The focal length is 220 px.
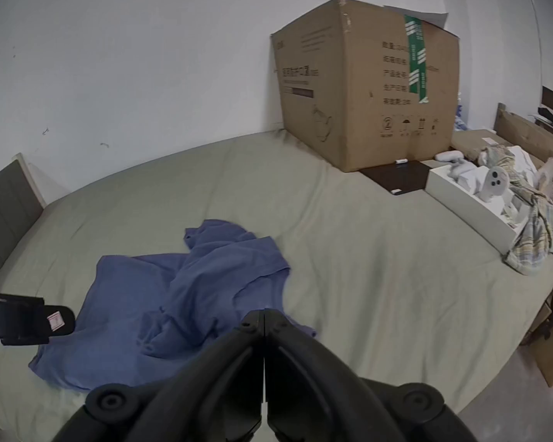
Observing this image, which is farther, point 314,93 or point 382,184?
point 314,93

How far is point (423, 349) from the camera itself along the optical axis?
8.49 inches

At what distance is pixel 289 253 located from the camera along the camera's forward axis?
38.2 centimetres

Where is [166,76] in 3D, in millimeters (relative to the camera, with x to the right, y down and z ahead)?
(-487, -659, 767)

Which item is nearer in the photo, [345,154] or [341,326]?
[341,326]

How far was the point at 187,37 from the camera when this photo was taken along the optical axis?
69.3cm

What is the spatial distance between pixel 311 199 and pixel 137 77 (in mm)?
949

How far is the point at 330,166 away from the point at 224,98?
25.09 inches

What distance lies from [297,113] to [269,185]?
1.488ft

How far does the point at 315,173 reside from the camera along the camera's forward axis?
62.0 cm

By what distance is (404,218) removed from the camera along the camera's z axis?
1.397 feet

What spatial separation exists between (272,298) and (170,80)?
1.011 m

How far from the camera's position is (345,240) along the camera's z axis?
1.293 ft

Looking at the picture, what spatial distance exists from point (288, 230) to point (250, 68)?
2.857 ft

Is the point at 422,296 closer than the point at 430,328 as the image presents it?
No

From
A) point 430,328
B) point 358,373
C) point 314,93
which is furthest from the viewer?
point 314,93

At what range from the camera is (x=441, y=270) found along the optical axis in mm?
309

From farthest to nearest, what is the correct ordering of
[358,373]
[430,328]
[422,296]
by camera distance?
1. [422,296]
2. [430,328]
3. [358,373]

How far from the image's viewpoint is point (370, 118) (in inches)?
21.18

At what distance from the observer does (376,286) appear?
1.010 feet

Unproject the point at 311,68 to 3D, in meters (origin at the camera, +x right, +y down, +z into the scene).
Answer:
(0.120, -0.498, 0.604)

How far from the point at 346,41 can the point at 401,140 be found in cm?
34.9

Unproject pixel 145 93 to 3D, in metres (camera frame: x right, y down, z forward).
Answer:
(-0.590, -0.591, 0.776)
